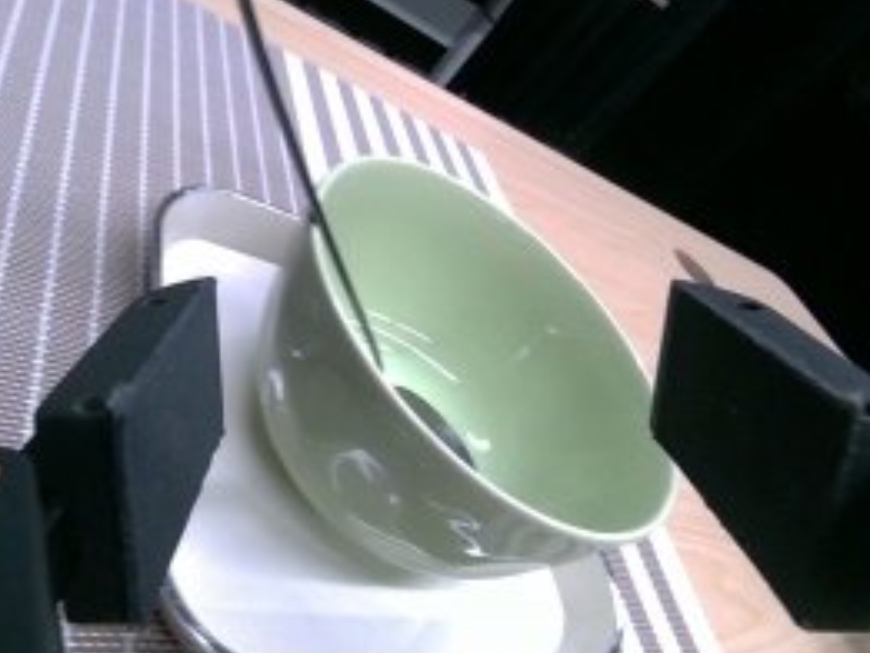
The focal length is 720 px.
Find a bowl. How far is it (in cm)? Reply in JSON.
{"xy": [501, 378], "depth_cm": 24.3}
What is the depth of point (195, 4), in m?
0.363
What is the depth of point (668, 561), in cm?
28.5
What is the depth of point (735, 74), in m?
1.565
